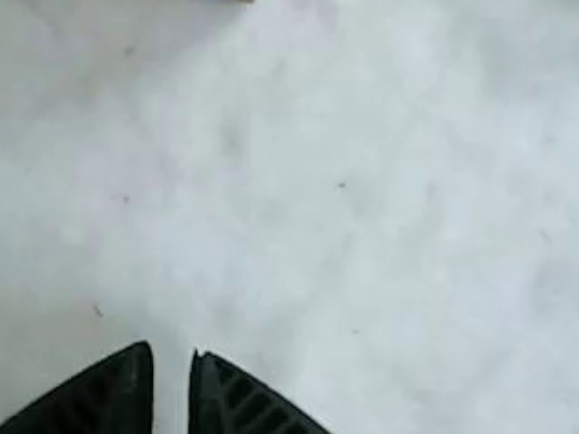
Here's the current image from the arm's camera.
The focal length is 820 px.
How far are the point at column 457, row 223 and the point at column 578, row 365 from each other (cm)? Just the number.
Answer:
3.5
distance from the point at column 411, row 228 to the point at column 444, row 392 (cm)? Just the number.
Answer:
3.1
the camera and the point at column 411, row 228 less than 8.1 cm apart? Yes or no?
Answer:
no
